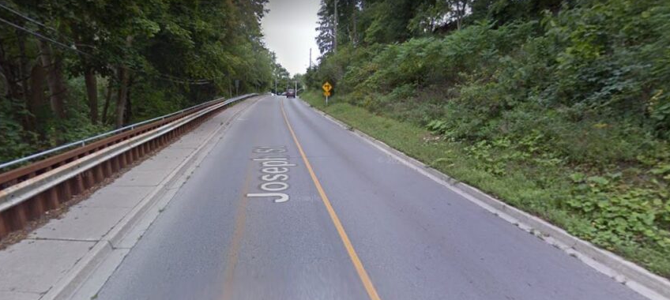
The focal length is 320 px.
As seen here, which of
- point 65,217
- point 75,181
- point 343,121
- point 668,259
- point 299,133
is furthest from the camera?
point 343,121

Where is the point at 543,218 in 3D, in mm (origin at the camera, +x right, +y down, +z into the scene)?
(3008, 983, 4651)

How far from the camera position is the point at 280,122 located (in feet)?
59.4

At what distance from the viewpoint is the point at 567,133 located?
6.60 m

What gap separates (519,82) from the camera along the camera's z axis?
958 cm

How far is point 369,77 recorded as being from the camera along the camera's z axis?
2130cm

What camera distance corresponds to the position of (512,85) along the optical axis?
31.4 feet

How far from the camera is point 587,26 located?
8232 millimetres

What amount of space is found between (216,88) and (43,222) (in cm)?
2534

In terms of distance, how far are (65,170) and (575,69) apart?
11073 millimetres

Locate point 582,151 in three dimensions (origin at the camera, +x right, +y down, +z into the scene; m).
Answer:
(4.62, 0.03, 5.99)

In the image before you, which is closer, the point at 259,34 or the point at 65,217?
the point at 65,217

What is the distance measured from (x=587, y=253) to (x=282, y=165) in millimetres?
6261

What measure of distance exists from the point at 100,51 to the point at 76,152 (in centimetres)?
668

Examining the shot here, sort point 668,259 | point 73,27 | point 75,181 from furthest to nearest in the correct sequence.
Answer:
point 73,27 > point 75,181 > point 668,259

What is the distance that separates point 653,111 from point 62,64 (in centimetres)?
1699

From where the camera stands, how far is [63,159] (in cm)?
535

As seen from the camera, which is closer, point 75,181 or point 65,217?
point 65,217

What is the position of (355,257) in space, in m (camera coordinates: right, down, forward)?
(0.24, 1.25, 3.74)

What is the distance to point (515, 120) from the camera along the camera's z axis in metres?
8.21

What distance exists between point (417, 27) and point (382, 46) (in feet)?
13.0

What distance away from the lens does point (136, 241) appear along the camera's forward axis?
417cm
